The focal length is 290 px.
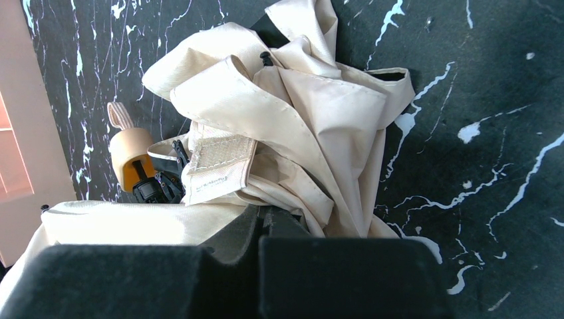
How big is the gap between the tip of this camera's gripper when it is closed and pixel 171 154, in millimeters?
57

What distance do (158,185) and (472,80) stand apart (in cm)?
16.8

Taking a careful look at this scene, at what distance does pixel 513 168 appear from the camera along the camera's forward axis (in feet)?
0.30

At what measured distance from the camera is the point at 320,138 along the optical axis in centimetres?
10.4

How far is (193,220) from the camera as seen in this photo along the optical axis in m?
0.13

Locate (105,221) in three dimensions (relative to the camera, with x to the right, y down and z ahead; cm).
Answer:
(-9.1, 3.0, 14.7)

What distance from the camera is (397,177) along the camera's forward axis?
0.11 meters

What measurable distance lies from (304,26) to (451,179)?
0.08 metres

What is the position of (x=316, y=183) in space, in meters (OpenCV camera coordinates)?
(0.013, 0.008, 0.110)

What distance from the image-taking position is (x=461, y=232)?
105 millimetres

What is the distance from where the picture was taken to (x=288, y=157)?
0.363 feet

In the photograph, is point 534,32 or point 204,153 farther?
point 204,153

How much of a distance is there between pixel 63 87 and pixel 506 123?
1.285 ft

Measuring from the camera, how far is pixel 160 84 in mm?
128

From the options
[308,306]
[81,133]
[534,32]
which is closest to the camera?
[308,306]

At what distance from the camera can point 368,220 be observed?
0.374ft

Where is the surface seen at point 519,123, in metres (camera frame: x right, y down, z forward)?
(0.072, -0.012, 0.087)

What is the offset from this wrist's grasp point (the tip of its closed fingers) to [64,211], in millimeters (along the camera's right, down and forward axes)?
(-113, 9, 8)

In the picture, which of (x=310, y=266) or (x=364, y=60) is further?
(x=364, y=60)

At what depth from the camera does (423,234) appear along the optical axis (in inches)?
4.46

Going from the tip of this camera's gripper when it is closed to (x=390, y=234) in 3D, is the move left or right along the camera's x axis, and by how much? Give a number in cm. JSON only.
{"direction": "right", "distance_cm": 5.3}

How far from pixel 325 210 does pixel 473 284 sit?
62 mm

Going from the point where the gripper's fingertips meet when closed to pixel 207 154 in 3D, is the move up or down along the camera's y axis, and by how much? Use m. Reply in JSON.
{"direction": "up", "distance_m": 0.021}

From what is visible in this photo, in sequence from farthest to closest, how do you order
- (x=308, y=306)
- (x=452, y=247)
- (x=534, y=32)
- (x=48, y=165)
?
(x=48, y=165)
(x=452, y=247)
(x=534, y=32)
(x=308, y=306)

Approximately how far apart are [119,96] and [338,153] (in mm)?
214

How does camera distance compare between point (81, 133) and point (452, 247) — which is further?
point (81, 133)

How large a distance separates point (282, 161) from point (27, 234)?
41.3 cm
